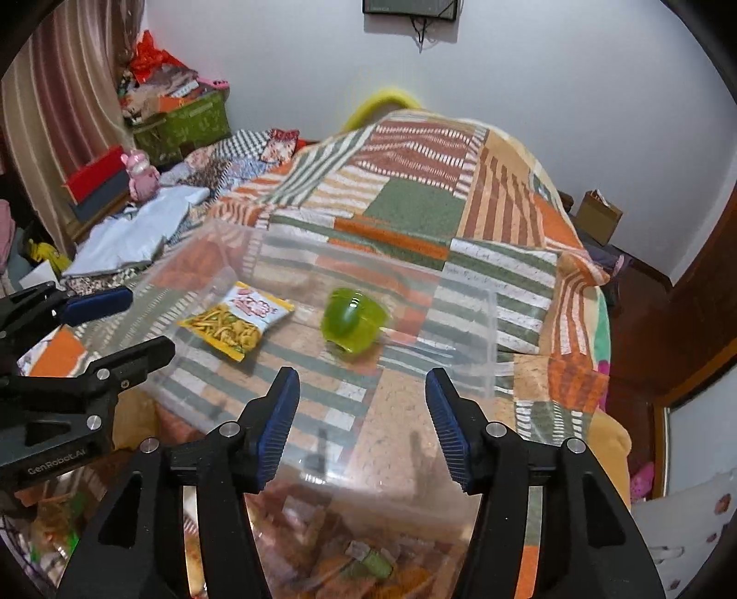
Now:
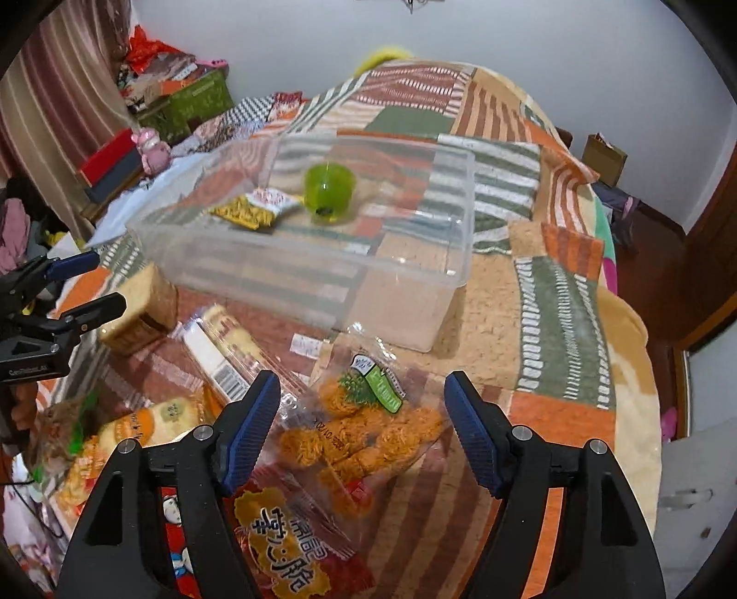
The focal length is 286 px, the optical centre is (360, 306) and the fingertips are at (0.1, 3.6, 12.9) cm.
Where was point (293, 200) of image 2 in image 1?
[280, 311]
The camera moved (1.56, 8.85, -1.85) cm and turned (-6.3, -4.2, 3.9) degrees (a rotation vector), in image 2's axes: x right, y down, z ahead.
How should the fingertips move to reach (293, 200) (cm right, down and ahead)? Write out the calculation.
Match in image 1: (280, 311)
Lens distortion: too large to triangulate
Estimated depth ~ 27.3 cm
Right of the camera ~ -6.9 cm
Down from the camera ~ -10.8 cm
From the fingertips = (right, down, depth) - fingertips = (-6.9, -10.8, 27.3) - (0.1, 3.6, 12.9) = (-7.0, -14.4, 14.4) cm
If I closed now, would that point be between the fingertips? no
